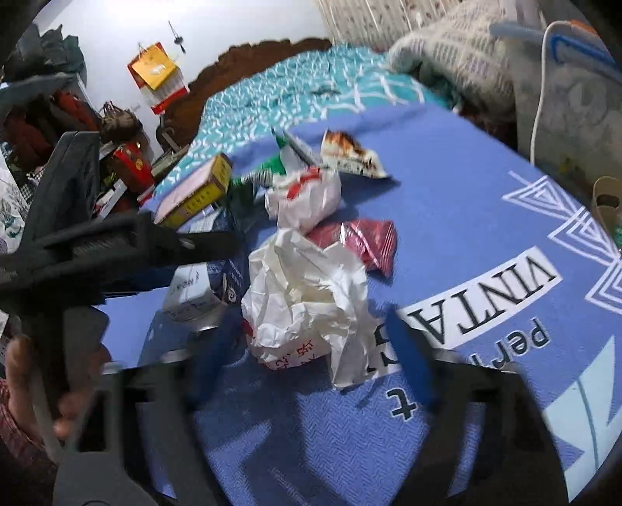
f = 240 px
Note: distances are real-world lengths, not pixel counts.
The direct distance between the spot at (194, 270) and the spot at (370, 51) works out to 189 cm.
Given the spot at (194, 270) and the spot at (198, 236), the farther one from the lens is the spot at (194, 270).
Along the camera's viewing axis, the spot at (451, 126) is 28 cm out.
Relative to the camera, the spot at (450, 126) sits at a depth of 28 cm.
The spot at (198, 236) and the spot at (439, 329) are 14 cm apart.
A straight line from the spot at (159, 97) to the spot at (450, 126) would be 228 cm long.
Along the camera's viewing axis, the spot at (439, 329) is 12 cm out.
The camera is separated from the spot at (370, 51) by 125 cm.
